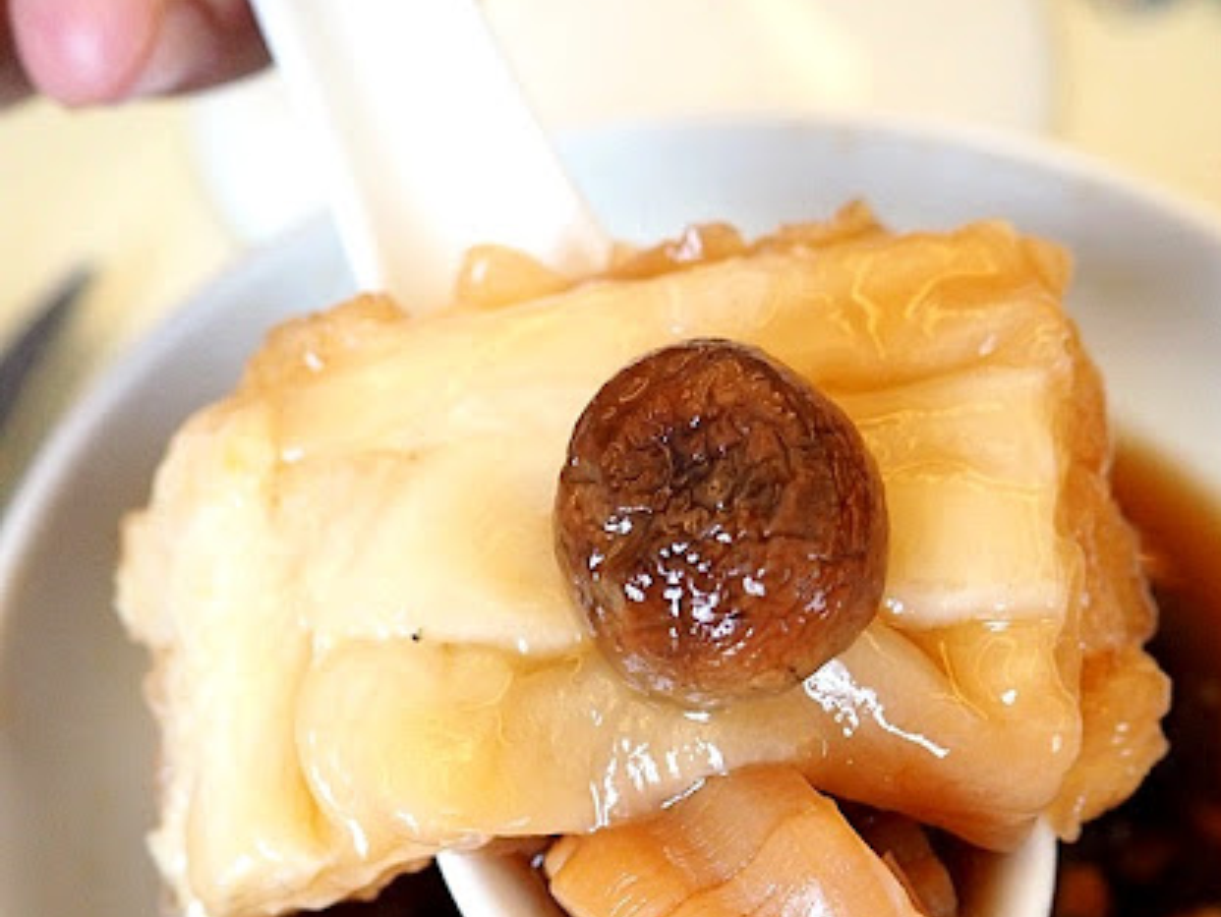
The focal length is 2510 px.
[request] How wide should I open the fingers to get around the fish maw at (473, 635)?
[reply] about 3.6 cm
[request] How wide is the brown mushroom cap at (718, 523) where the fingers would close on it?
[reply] about 2.2 cm
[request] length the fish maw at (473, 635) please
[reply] about 6.7 cm
